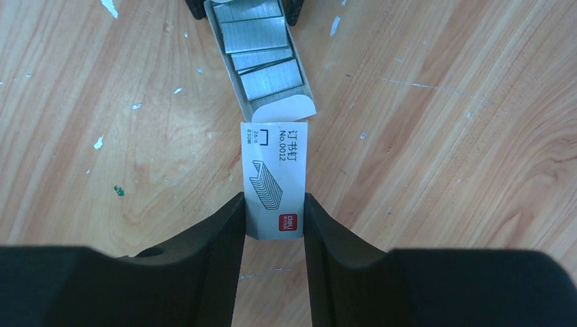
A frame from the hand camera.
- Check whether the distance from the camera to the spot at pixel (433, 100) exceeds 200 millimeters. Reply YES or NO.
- NO
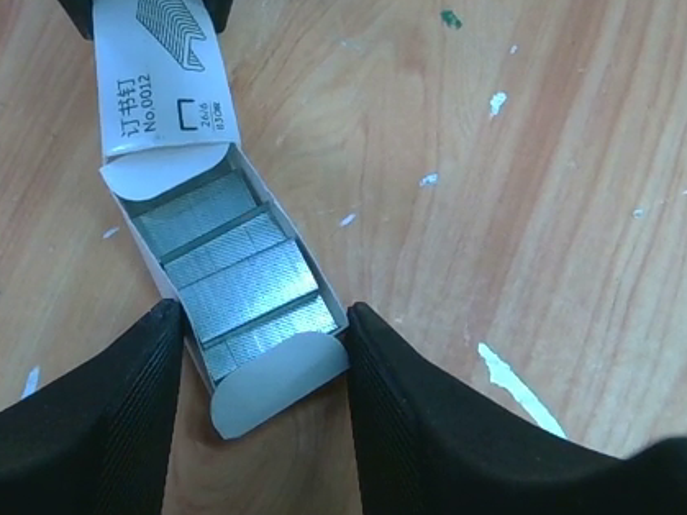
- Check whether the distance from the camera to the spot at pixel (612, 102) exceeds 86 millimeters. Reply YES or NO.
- YES
